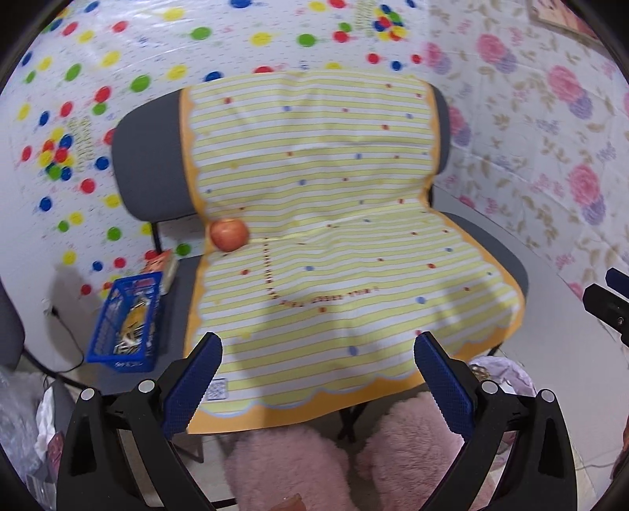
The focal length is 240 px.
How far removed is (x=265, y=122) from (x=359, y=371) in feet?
1.454

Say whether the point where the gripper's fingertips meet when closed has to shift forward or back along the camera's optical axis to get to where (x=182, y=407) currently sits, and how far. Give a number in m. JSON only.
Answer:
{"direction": "back", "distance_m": 0.065}

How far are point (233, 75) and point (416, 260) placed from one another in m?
0.590

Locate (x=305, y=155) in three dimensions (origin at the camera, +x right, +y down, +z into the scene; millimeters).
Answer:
(-22, -223, 444)

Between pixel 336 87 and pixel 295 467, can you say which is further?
pixel 336 87

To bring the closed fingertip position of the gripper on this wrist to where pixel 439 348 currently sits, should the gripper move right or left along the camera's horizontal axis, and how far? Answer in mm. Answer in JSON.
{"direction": "right", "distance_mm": 53}

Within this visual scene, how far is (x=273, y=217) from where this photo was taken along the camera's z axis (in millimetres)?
507

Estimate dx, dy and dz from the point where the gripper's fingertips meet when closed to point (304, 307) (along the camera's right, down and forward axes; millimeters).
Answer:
(-16, 20, 209)

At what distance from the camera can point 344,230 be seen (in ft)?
1.659

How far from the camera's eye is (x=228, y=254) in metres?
0.475

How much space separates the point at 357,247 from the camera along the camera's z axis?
0.452 m

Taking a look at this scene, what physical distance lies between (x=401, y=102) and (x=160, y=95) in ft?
1.852

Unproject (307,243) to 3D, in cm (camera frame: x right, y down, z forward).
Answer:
(-1.9, -4.8, 48.2)

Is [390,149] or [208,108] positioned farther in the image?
[390,149]

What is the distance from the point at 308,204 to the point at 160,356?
414 mm

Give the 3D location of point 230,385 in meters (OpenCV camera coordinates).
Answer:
(-0.106, 0.144, 0.259)

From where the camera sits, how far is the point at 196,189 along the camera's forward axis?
0.427 m

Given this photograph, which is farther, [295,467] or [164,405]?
[295,467]

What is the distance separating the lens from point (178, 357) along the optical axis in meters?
0.286

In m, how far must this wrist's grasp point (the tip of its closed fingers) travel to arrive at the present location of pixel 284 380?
0.170

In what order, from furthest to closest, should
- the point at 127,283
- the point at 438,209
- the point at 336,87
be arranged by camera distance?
the point at 438,209 → the point at 336,87 → the point at 127,283

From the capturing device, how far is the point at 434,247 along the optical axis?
0.456 metres

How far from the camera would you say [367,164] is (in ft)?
1.624

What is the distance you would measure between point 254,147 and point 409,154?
1.164 ft

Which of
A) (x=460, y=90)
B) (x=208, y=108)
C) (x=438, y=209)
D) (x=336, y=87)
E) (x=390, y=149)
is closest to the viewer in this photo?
(x=208, y=108)

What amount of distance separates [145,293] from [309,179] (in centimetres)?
39.1

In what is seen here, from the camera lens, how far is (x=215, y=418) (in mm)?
230
